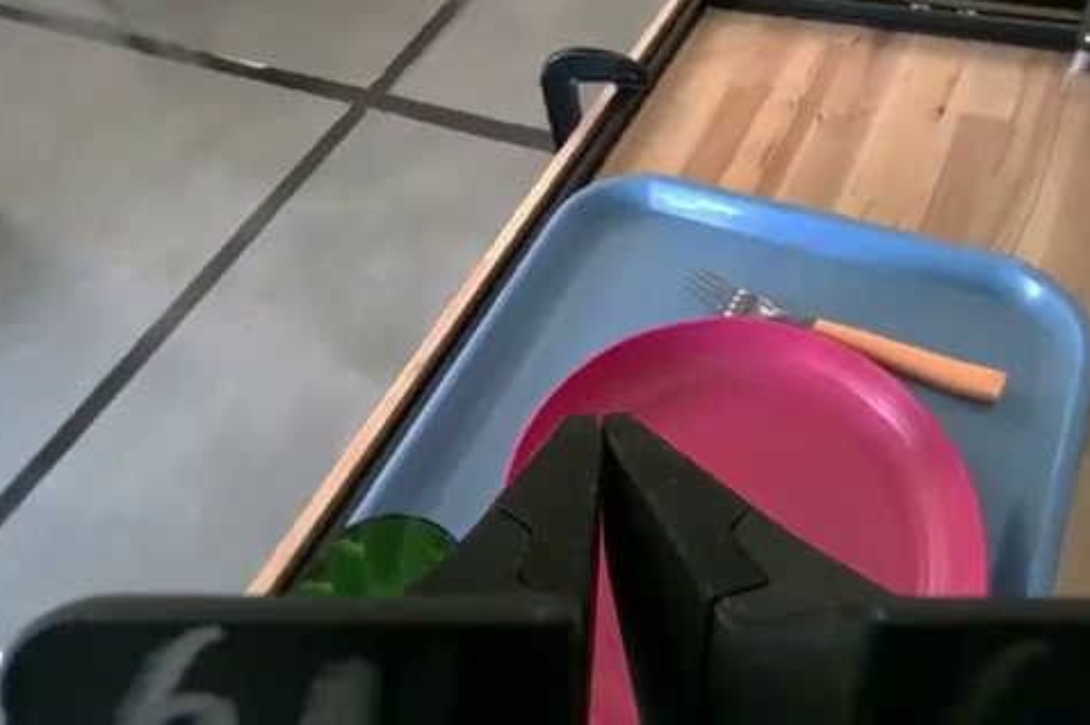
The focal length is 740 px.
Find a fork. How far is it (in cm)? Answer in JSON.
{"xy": [965, 379], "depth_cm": 43.0}
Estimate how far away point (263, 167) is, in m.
2.169
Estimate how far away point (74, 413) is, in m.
1.737
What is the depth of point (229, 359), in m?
1.733
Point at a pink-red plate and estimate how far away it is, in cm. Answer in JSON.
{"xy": [771, 404], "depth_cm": 45.4}
